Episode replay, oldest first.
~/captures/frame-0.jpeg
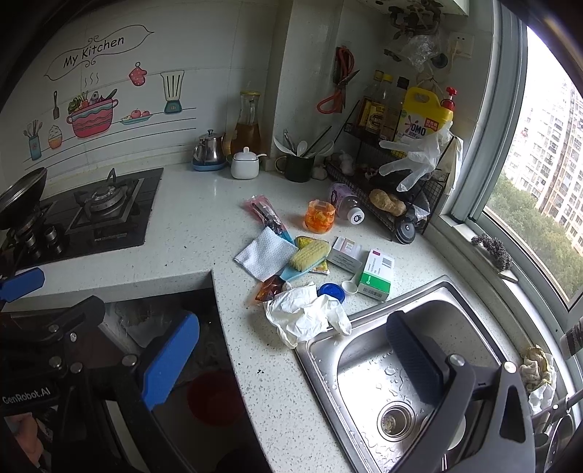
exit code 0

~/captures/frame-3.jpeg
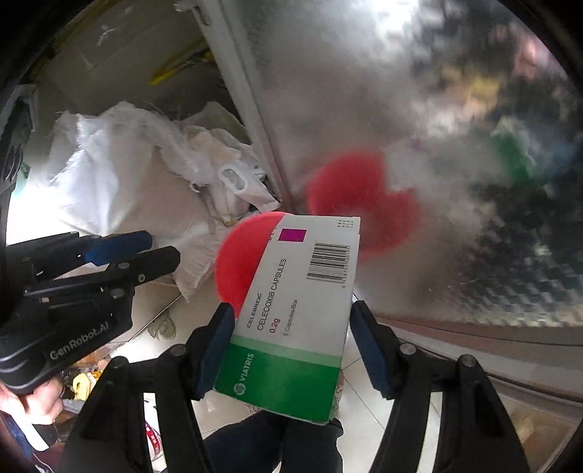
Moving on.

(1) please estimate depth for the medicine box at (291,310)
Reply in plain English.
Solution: The medicine box at (291,310) lies at roughly 10.9 centimetres from the camera.
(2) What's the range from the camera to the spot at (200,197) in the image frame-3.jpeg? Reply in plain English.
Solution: Along the camera's viewing axis, the spot at (200,197) in the image frame-3.jpeg is 45.7 centimetres out.
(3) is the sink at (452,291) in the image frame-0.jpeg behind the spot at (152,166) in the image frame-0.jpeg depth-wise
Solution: No.
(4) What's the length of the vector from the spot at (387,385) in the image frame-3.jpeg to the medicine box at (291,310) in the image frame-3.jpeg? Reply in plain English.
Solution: In the real scene, the spot at (387,385) in the image frame-3.jpeg and the medicine box at (291,310) in the image frame-3.jpeg are separated by 6.0 centimetres, point to point.
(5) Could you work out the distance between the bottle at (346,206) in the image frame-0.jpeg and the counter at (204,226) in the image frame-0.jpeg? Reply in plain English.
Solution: In the real scene, the bottle at (346,206) in the image frame-0.jpeg and the counter at (204,226) in the image frame-0.jpeg are separated by 33.4 centimetres, point to point.
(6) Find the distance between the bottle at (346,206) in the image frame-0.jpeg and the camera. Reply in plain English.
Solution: The range from the camera to the bottle at (346,206) in the image frame-0.jpeg is 52.4 centimetres.
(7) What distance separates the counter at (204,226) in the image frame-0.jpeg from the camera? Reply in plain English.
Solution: The distance from the camera to the counter at (204,226) in the image frame-0.jpeg is 45.9 centimetres.
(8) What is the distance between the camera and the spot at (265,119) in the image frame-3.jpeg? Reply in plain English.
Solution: The spot at (265,119) in the image frame-3.jpeg sits 21.8 centimetres from the camera.
